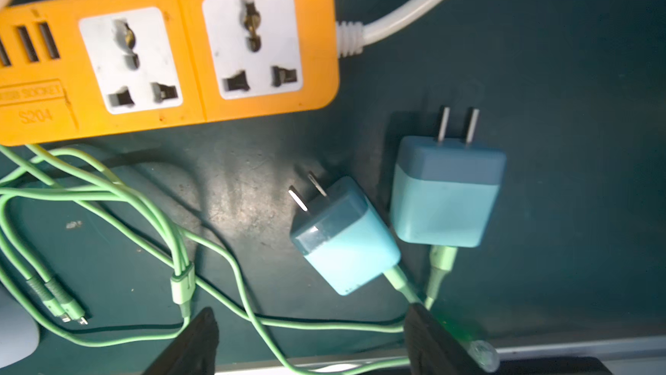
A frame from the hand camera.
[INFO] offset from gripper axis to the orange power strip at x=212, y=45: 4 centimetres to the left, 9 centimetres up
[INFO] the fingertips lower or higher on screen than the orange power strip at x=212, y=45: lower
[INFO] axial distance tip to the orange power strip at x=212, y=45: 5 centimetres
